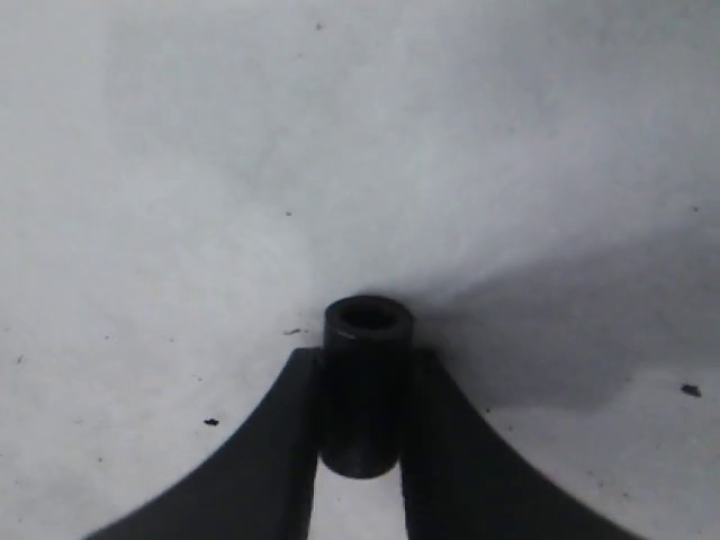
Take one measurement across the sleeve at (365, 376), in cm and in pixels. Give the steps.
True size ≈ 3.6 cm
Endpoints: (361, 478), (370, 295)
Size in pixels = √((370 − 361)² + (478 − 295)²) = 183 px
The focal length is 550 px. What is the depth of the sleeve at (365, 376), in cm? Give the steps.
Depth = focal length × true size / size in pixels = 550 × 3.6 / 183 = 10.8 cm
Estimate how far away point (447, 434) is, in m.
0.08
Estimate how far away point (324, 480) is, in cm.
9.2
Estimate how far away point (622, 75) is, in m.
0.09
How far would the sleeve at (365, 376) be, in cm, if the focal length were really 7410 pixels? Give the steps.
Depth = focal length × true size / size in pixels = 7410 × 3.6 / 183 = 145.8 cm
